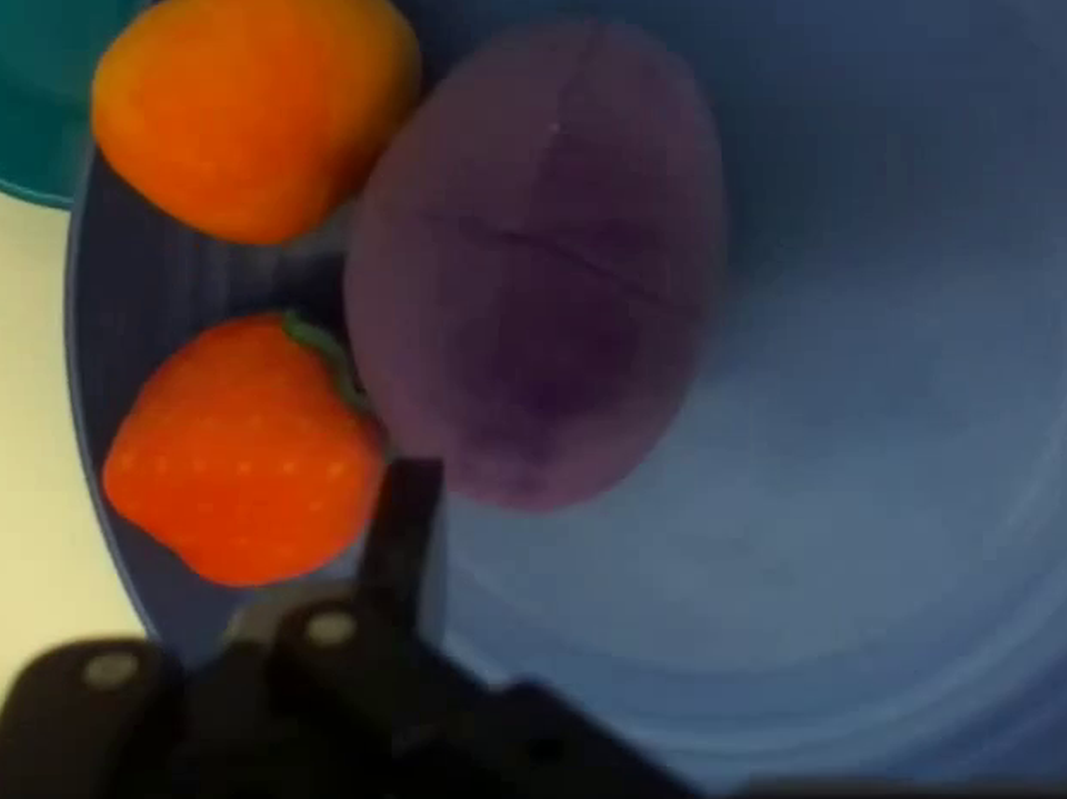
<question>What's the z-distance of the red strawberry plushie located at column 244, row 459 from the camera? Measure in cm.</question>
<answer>About 23 cm.</answer>
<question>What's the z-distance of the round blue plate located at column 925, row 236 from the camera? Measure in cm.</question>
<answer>About 26 cm.</answer>
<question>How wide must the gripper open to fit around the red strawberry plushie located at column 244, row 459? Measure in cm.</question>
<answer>About 5 cm.</answer>
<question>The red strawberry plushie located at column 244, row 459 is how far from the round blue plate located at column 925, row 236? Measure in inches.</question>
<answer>About 6 in.</answer>
